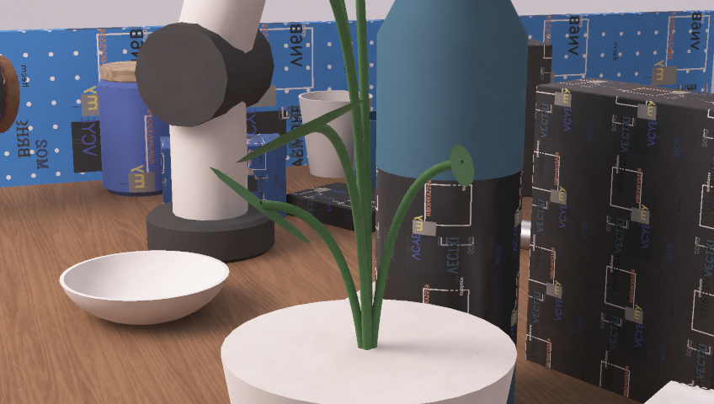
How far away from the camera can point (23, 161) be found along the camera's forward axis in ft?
4.537

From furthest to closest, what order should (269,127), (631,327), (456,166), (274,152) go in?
(269,127)
(274,152)
(631,327)
(456,166)

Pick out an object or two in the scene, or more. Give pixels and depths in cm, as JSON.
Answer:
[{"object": "bowl", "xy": [145, 284], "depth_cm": 93.4}]

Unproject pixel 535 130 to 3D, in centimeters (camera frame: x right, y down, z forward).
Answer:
(11.8, -4.7, 76.0)

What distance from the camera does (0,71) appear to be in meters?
1.137

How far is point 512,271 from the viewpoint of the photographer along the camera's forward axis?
26.77 inches

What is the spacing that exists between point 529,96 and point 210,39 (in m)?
0.412

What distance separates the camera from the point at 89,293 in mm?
902

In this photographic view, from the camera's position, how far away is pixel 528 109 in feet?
4.084

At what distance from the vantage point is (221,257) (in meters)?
1.016

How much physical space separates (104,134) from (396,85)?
2.230 ft

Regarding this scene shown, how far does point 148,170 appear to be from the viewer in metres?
1.256

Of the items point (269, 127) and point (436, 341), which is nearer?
point (436, 341)

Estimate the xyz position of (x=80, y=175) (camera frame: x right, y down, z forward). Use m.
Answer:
(-0.339, -0.033, 1.410)

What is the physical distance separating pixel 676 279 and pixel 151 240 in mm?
511

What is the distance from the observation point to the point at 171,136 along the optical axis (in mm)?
1036

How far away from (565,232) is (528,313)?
0.070 meters

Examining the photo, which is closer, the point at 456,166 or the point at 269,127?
the point at 456,166
